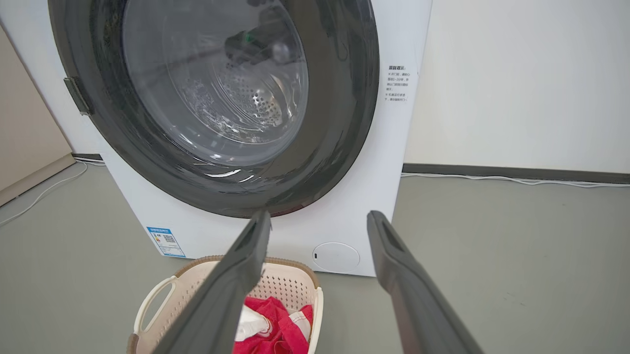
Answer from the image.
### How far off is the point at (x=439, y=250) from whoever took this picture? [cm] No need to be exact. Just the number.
68

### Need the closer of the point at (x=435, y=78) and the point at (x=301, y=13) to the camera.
point at (x=301, y=13)

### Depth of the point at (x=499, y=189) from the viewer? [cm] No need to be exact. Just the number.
87

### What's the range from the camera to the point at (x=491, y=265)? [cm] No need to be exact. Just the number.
63

